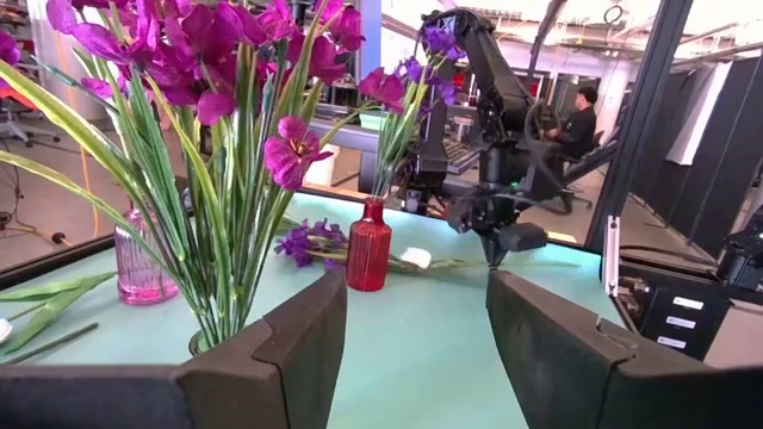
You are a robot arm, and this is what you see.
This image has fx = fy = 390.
The approach-axis offset between the TCP and the purple flower near (x=292, y=149) is 9.5 centimeters.
To face the purple flower near (x=292, y=149) head-on, the hand should translate 5.6 centimeters to the left and 2.2 centimeters up.
Distance from the fingertips to the unlabelled red vase near (x=370, y=230): 41.3 centimeters.
